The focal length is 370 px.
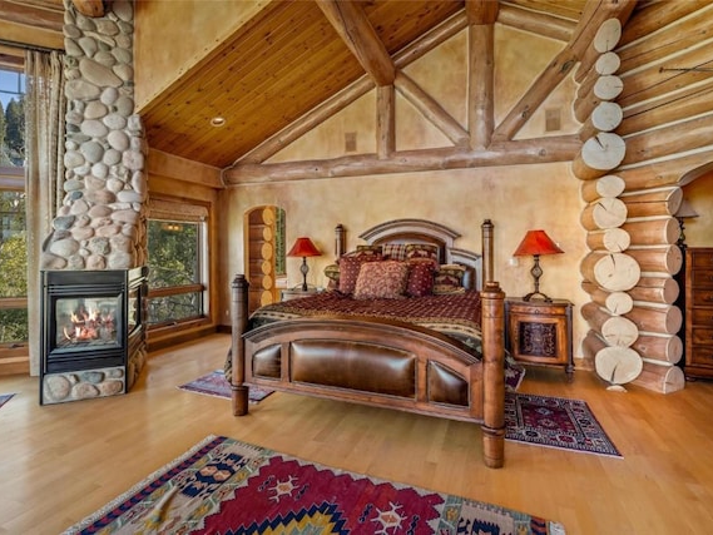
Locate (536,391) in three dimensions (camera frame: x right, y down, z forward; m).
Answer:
(1.75, 1.20, 3.51)

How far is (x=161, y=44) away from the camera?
369cm

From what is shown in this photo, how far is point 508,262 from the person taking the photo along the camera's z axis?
4.58 meters

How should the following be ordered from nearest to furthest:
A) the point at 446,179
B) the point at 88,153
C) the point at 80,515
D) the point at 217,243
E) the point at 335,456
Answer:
the point at 80,515
the point at 335,456
the point at 88,153
the point at 446,179
the point at 217,243

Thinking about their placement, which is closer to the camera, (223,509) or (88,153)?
(223,509)

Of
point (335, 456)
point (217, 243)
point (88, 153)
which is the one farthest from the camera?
point (217, 243)

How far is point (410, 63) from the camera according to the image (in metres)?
4.95

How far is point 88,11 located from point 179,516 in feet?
14.4

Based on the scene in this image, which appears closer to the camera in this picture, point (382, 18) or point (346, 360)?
point (346, 360)

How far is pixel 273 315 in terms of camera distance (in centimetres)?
305

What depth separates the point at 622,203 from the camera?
3.50m

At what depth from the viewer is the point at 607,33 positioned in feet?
11.0

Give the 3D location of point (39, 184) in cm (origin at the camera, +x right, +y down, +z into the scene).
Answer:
(-332, -87, 392)

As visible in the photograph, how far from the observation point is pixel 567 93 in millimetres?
4313

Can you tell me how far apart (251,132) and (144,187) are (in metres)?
1.84

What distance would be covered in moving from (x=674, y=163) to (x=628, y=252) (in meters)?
0.87

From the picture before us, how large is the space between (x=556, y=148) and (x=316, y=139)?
3238 mm

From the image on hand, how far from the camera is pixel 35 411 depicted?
3.12m

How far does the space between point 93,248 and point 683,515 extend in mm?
4744

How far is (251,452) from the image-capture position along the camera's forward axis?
2.45 metres

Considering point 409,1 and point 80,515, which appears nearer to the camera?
point 80,515

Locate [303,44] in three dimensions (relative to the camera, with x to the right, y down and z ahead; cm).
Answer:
(-57, -245, 403)

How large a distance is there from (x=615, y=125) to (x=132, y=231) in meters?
4.82
